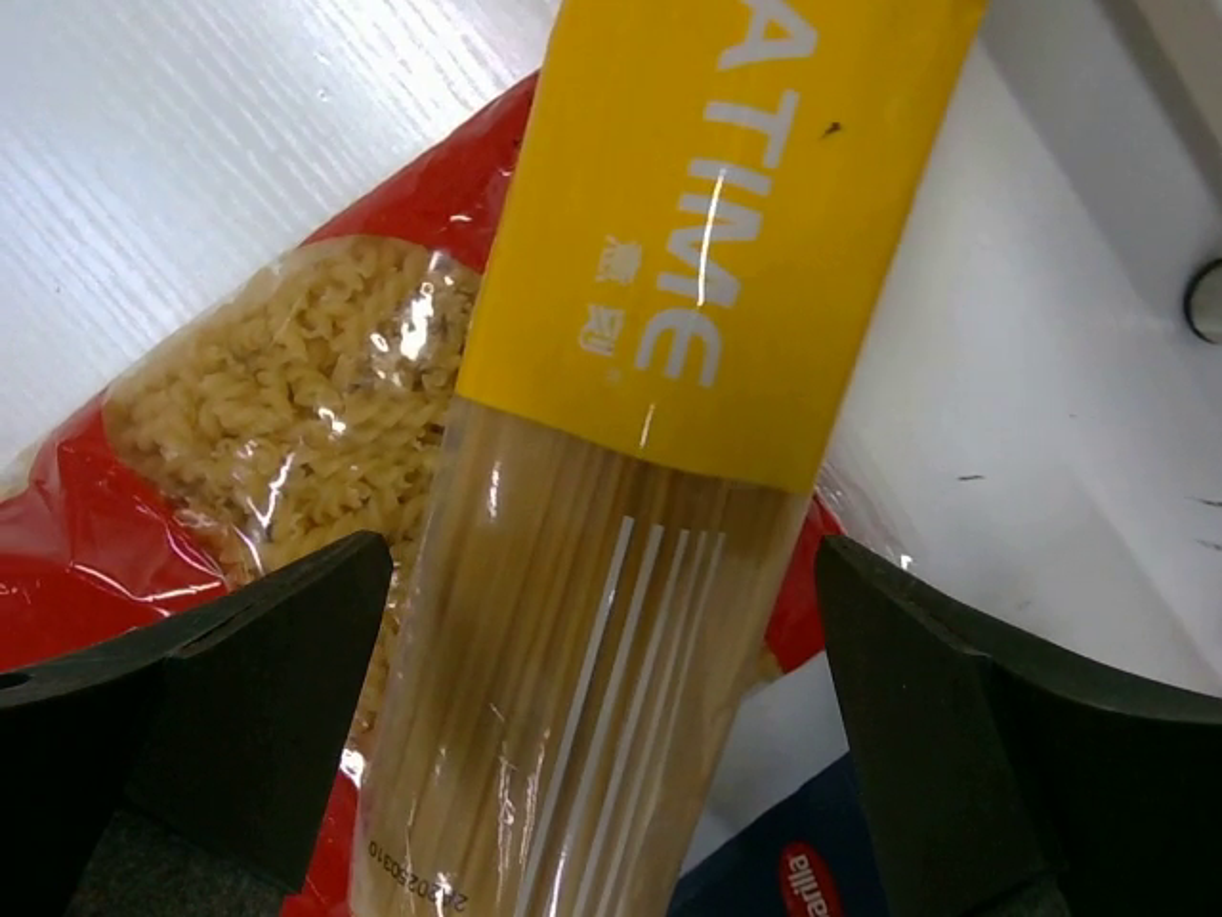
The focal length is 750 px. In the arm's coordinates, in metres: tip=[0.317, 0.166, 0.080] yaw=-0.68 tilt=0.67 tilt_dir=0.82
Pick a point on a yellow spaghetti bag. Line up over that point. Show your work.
Yellow spaghetti bag: at (722, 153)
Where the gripper would land: (598, 549)
Offset right in the picture: about 0.022 m
Offset up in the picture: about 0.073 m
Picture right, in the arm's axes = (cos(yaw), sin(yaw)) = (cos(-0.68), sin(-0.68)) = (0.778, -0.629)
Picture up, in the arm's axes = (-sin(yaw), cos(yaw)) = (0.629, 0.778)
Move = offset right * picture right + offset up * picture up = 0.022 * (0.778, -0.629) + 0.073 * (0.629, 0.778) = (0.063, 0.043) m
Goal = tip + move = (0.317, 0.166) + (0.063, 0.043) = (0.380, 0.209) m
Length of the move = sqrt(0.063^2 + 0.043^2) = 0.076 m
Already lined up (within 0.02 m)? 0.076 >= 0.02, so no
